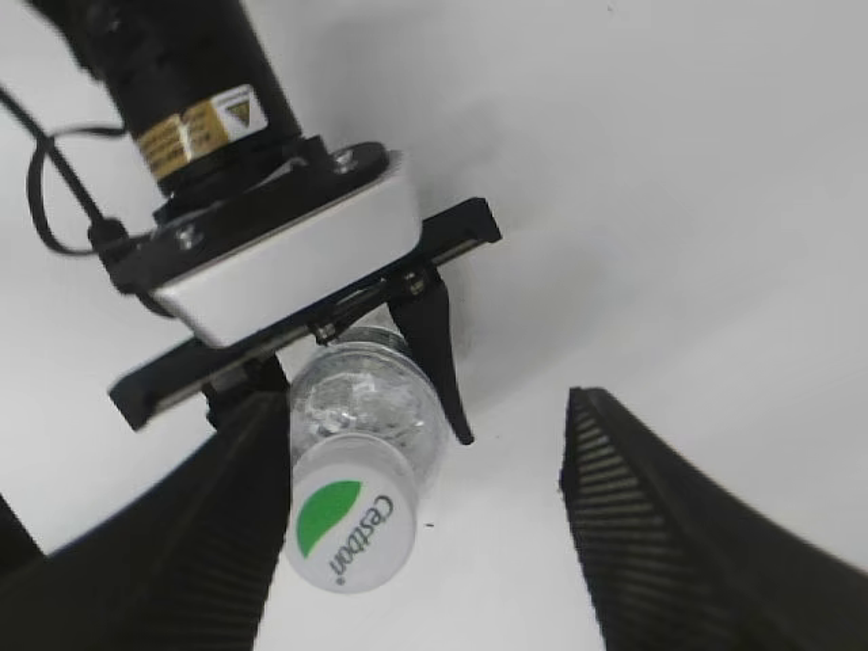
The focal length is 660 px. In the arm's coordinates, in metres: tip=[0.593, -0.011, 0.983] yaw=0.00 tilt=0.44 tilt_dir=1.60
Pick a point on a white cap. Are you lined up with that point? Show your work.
White cap: pixel (350, 536)
Spot straight below the gripper: (429, 377)
Offset right in the picture ≈ -0.018 m
Offset up in the picture ≈ -0.026 m
Picture right, in the arm's axes = (cos(yaw), sin(yaw)) = (cos(0.00), sin(0.00)) = (1.000, 0.000)
Picture up, in the arm's axes = (-sin(yaw), cos(yaw)) = (0.000, 1.000)
Move = offset right × picture right + offset up × picture up = -0.018 × (1.000, 0.000) + (-0.026) × (0.000, 1.000) = (-0.018, -0.026) m
Goal = tip + move = (0.593, -0.011) + (-0.018, -0.026) = (0.575, -0.037) m
Distance to move = √((-0.018)² + (-0.026)²) = 0.032 m
Lined up (within 0.02 m)? 0.032 ≥ 0.02, so no
